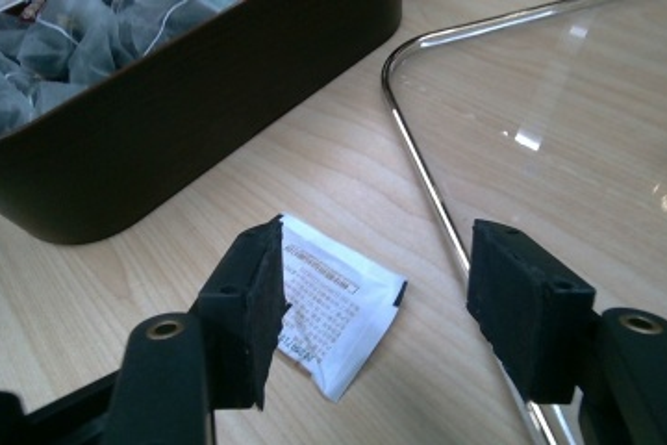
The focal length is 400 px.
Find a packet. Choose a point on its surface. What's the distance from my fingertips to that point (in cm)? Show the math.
Where the fingertips would meet: pixel (375, 253), depth: about 11.2 cm
Packet: pixel (345, 301), depth: about 15.0 cm
Forward = object depth - fingertip depth = 15.0 - 11.2 = 3.8 cm
Right of the fingertips: about -0.8 cm
Down from the fingertips: about 2.1 cm
Total distance = sqrt(forward^2 + right^2 + down^2) = sqrt(3.8^2 + (-0.8)^2 + 2.1^2) = 4.4 cm
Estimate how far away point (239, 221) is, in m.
0.18
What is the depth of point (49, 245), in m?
0.19
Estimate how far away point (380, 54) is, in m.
0.23
